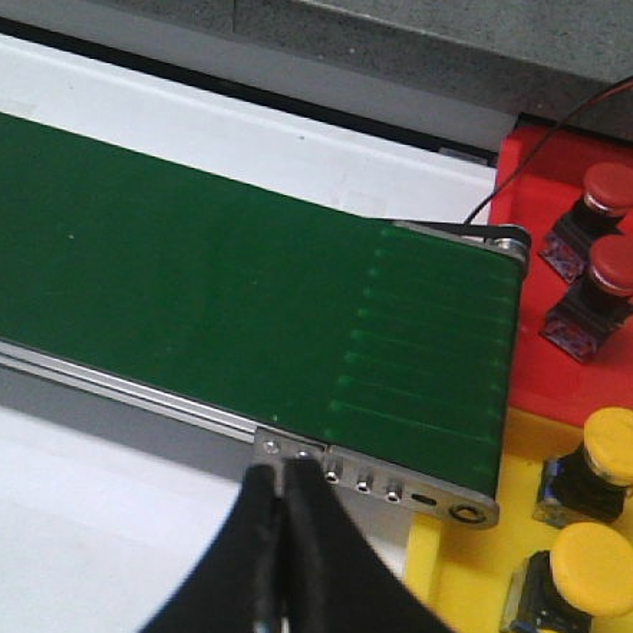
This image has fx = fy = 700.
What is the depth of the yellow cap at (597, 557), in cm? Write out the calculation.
Real span ~ 3.6 cm
Opposite edges: (597, 524), (597, 616)
Span in pixels = 616 - 524 = 92 px
Distance = focal length * real span / span in pixels = 700 * 3.6 / 92 = 27.4 cm
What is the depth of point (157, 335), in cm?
34.5
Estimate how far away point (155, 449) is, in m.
0.387
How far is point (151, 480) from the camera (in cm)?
37.6
